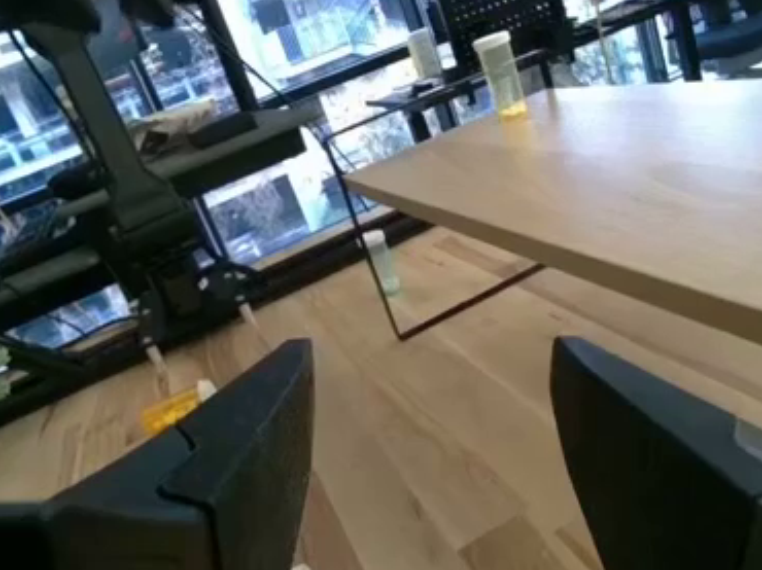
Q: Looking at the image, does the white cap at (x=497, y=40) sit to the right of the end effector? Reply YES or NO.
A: YES
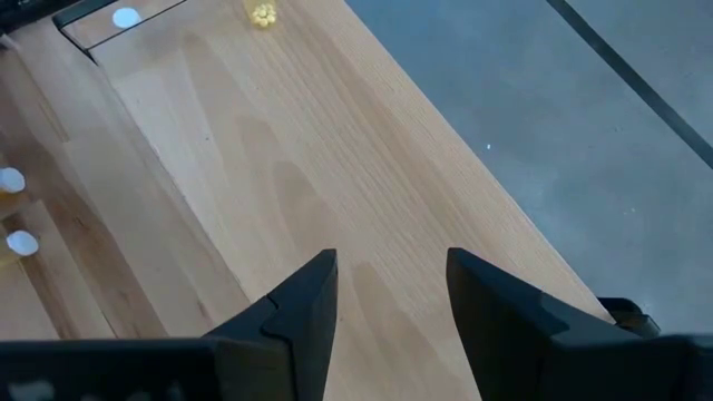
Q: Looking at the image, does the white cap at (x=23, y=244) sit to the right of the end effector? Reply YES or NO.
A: NO
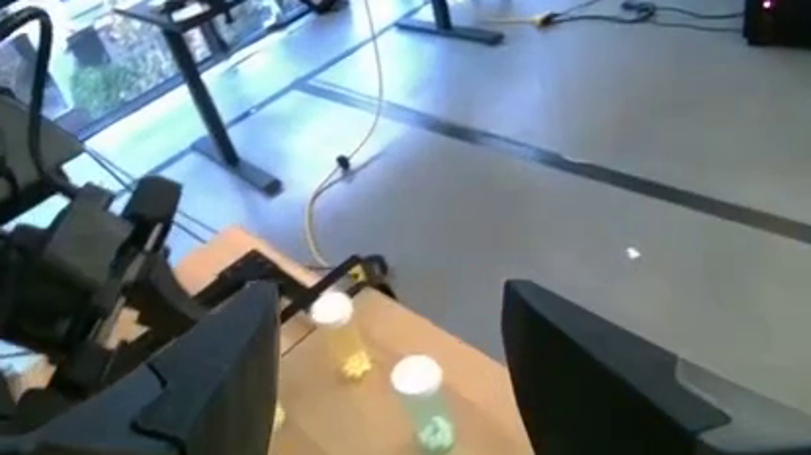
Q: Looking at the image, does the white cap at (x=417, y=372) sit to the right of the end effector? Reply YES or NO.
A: YES
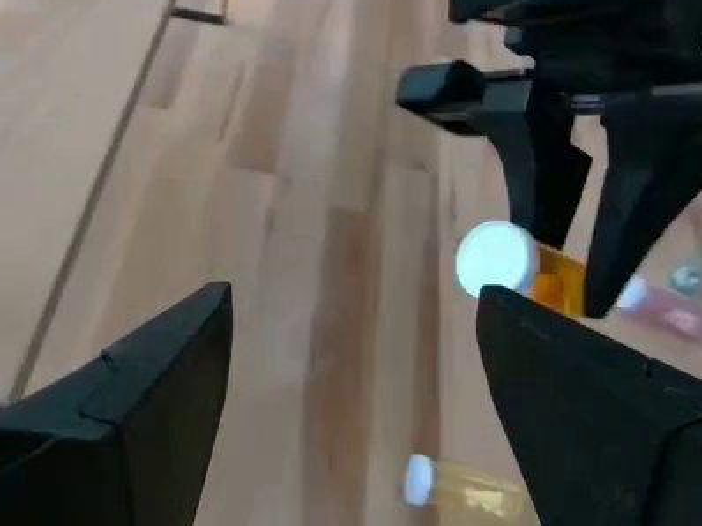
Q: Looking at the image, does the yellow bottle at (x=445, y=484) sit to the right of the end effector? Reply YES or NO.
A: YES
